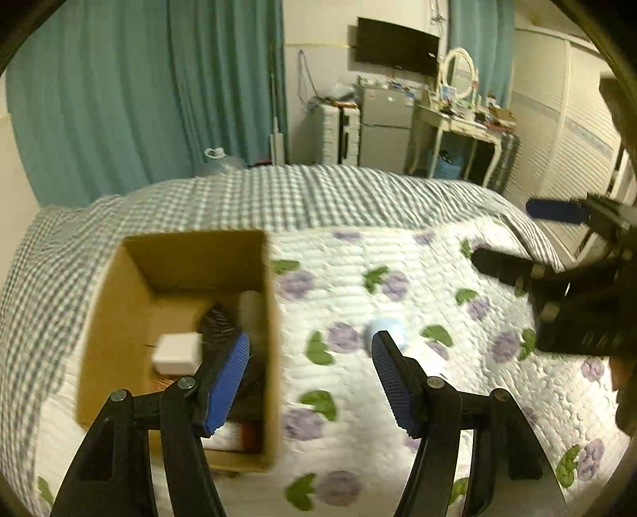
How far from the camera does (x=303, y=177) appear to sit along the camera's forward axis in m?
0.47

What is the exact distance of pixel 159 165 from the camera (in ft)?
4.50

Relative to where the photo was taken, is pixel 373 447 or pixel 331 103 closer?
pixel 373 447

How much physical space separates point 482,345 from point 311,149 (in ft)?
6.94

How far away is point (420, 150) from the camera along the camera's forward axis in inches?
73.30

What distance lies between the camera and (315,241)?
0.35 metres

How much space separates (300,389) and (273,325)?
0.11m

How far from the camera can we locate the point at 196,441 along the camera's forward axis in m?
0.05

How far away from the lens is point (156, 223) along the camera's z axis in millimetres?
390

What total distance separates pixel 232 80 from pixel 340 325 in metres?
2.12

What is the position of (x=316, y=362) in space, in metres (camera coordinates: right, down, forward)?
(0.011, 0.105, 0.273)

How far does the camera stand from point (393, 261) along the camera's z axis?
0.35m

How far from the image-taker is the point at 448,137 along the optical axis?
1712 mm

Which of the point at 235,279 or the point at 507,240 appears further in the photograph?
the point at 507,240

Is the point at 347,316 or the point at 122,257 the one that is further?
the point at 347,316

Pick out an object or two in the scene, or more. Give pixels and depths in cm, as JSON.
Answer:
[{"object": "cardboard box", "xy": [275, 358], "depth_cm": 17.7}, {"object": "white charger", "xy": [177, 352], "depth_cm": 23.2}, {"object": "checked blanket", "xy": [279, 195], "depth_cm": 42.5}, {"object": "black remote", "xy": [217, 326], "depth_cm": 26.2}]

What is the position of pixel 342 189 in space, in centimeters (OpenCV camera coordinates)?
(6.6, -15.8, 44.6)

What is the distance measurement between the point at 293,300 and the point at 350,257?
4.00 inches
